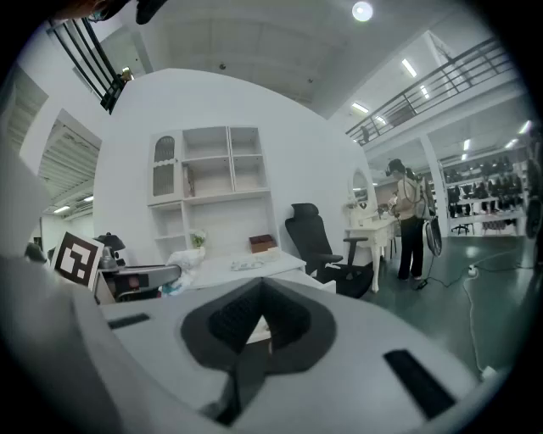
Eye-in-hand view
does point (383,190) sit closer to the lens than point (218,244) does
(Y/N)

N

Point (354,197) farther than point (157,170) by? [centimeters] Reply in plain English.

About 79.1cm.

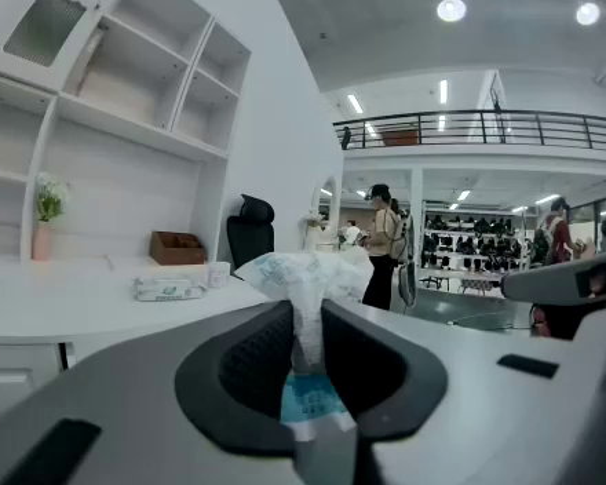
does point (196,57) sit closer to the lens than point (280,153) does
(Y/N)

Y

Point (251,185) farther than point (230,153) by? [centimeters] Reply in plain English.

About 42.7cm.

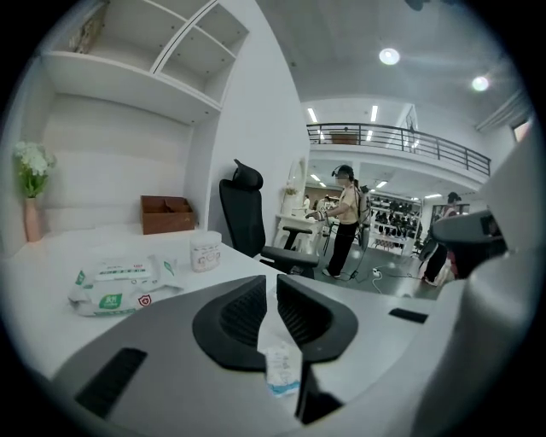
does point (190,164) sit closer to the lens than point (264,158) does
(Y/N)

Y

Point (388,223) farther than point (341,280) by? [centimeters] Reply in plain English.

About 157.1cm.

